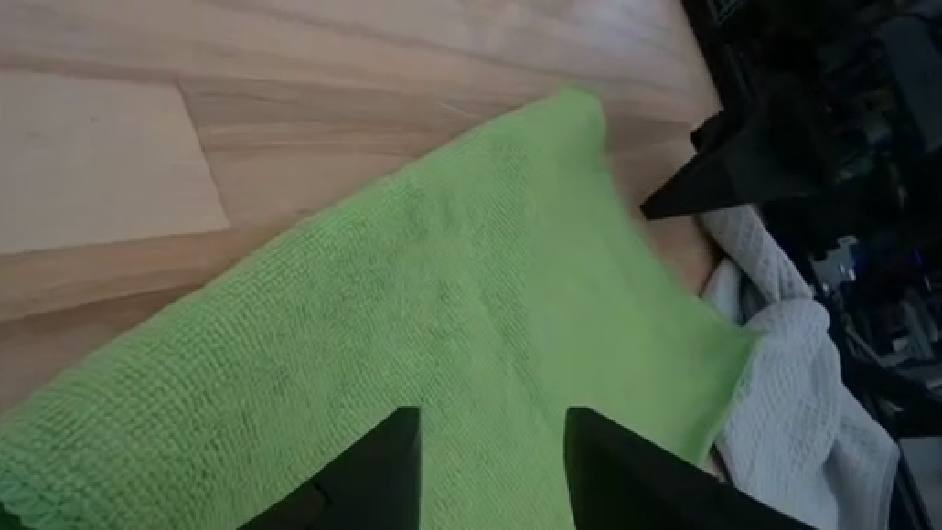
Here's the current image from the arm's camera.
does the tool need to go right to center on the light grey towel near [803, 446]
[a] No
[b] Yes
b
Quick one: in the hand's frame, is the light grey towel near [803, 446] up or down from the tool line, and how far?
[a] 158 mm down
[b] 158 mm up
a
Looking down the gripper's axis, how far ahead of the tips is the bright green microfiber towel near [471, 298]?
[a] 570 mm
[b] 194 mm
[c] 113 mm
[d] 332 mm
c
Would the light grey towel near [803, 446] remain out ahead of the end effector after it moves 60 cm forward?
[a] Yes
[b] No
b
